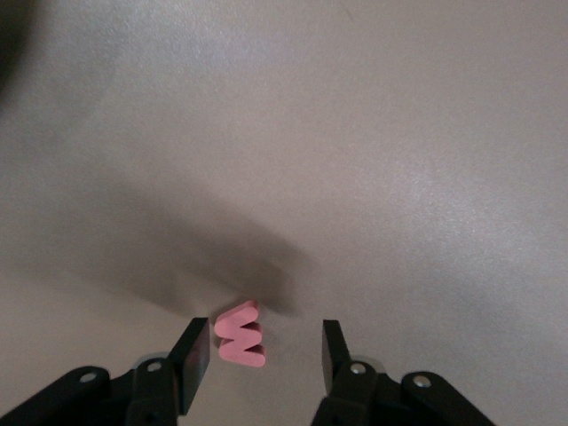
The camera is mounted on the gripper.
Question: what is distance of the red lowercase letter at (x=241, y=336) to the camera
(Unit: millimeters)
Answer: About 180 millimeters.

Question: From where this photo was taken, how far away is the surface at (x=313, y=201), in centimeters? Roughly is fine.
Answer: Maybe 17 centimeters.

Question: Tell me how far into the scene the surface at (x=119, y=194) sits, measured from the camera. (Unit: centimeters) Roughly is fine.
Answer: Around 17 centimeters.

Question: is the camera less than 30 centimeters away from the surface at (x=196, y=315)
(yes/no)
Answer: yes

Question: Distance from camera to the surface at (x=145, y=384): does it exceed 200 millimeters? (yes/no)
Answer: no

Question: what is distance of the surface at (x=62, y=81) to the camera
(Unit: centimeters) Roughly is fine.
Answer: Estimated at 16 centimeters.

